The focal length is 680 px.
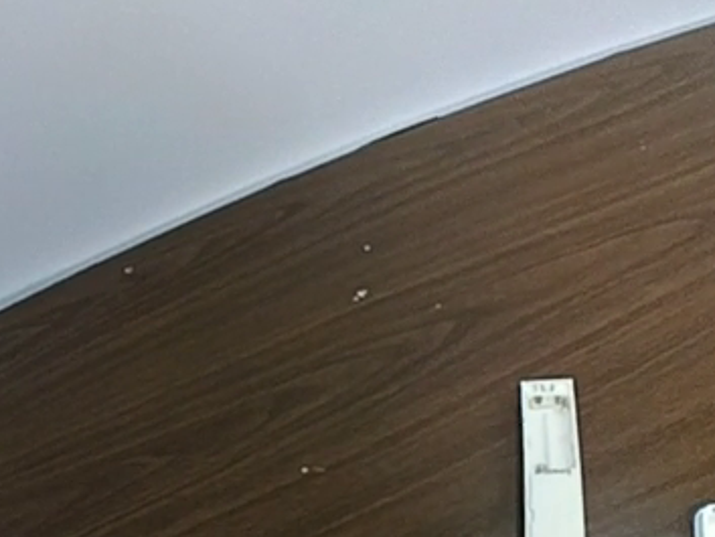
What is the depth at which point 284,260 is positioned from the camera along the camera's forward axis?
52.4 cm

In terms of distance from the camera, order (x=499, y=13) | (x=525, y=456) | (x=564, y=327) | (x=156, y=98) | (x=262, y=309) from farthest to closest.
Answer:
(x=499, y=13) → (x=156, y=98) → (x=262, y=309) → (x=564, y=327) → (x=525, y=456)

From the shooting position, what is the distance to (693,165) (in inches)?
20.14

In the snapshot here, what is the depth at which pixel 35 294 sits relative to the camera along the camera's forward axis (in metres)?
0.569

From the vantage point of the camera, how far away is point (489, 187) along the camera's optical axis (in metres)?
0.539

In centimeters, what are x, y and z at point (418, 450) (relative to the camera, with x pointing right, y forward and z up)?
(3.6, 37.8, -10.3)

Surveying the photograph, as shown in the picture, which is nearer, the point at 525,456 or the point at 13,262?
the point at 525,456

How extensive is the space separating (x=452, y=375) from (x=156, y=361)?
0.212 metres

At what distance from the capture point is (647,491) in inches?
12.93

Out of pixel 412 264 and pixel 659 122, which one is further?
pixel 659 122

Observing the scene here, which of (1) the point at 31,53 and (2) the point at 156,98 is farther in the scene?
(2) the point at 156,98

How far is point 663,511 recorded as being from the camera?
318 millimetres

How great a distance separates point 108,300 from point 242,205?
0.144m

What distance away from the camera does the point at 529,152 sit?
0.563 m

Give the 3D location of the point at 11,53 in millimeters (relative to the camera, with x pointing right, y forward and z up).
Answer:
(-272, 483, 180)

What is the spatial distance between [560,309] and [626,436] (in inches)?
4.09

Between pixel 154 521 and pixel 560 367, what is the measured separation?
10.29 inches

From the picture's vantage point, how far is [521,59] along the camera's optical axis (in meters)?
0.658

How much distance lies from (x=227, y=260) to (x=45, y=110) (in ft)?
0.664

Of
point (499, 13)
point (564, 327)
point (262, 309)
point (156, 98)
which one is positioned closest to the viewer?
point (564, 327)

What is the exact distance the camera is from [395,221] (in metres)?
0.530

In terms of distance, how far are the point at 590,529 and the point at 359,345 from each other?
0.191 metres

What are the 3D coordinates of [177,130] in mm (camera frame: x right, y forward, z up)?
(-155, 576, 123)
